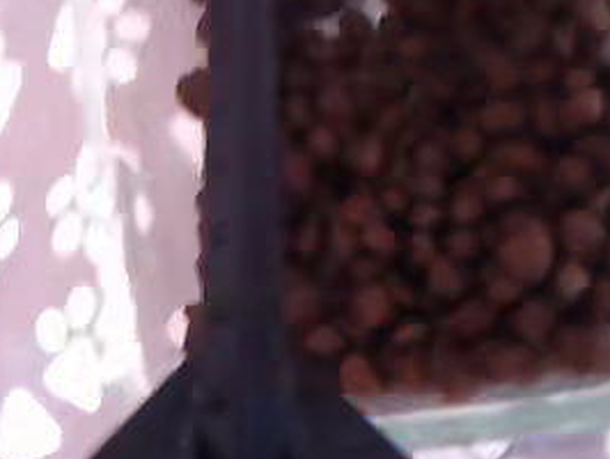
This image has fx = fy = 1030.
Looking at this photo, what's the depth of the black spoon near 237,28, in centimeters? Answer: 13.2
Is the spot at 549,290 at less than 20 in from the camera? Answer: yes
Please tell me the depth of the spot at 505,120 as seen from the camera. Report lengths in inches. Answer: 8.2
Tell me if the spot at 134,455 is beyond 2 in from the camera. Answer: yes
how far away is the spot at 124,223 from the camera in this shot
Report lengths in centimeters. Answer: 28.0
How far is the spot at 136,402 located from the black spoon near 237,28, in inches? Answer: 6.5
